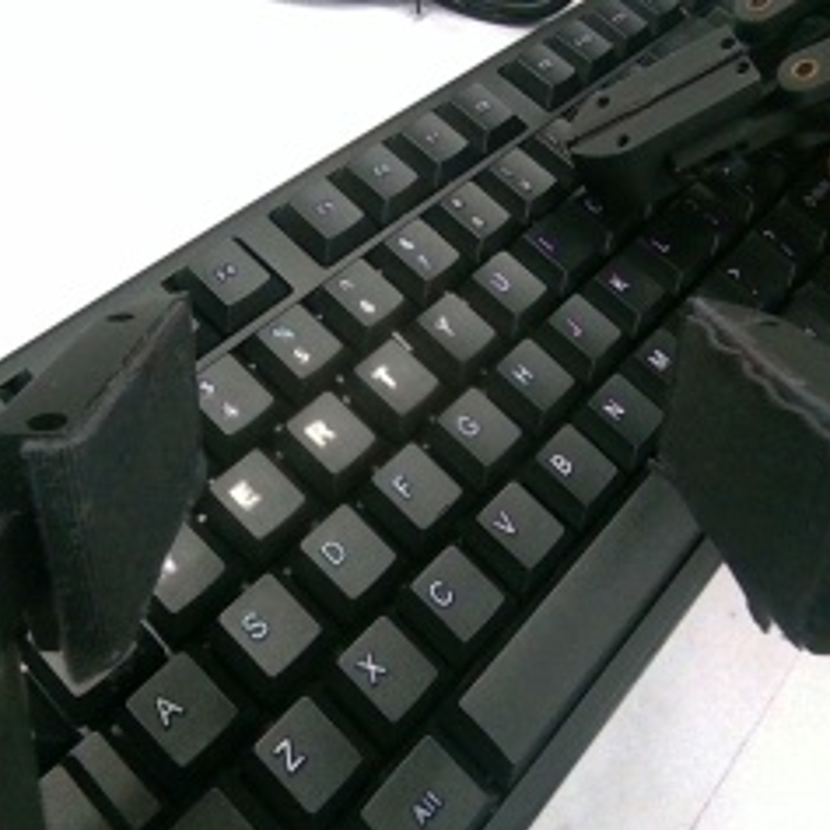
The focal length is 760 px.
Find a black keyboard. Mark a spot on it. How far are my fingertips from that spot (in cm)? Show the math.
Where the fingertips would meet: at (415, 387), depth ≈ 10.8 cm
Black keyboard: at (439, 565), depth ≈ 13.9 cm
Ahead = object depth − fingertip depth = 13.9 − 10.8 = 3.1 cm
Right of the fingertips ≈ 0.6 cm
Down from the fingertips ≈ 3.1 cm
Distance = √(ahead² + right² + down²) = √(3.1² + 0.6² + 3.1²) = 4.4 cm
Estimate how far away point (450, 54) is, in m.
0.24
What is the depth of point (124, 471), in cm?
8.6
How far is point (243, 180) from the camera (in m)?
0.20
